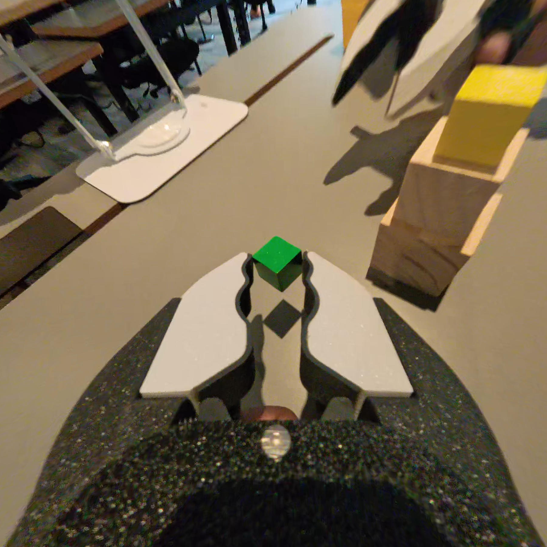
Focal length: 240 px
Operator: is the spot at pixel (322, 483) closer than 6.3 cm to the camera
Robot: yes
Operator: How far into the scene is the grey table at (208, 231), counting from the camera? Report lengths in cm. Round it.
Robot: Looks like 24 cm.
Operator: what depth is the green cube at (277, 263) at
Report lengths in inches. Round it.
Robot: About 5 in.
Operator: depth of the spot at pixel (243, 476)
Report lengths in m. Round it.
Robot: Depth: 0.04 m.
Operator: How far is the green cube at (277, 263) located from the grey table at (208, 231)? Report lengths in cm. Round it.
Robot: The distance is about 14 cm.
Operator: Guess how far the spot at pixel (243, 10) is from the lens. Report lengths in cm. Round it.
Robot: Around 187 cm.
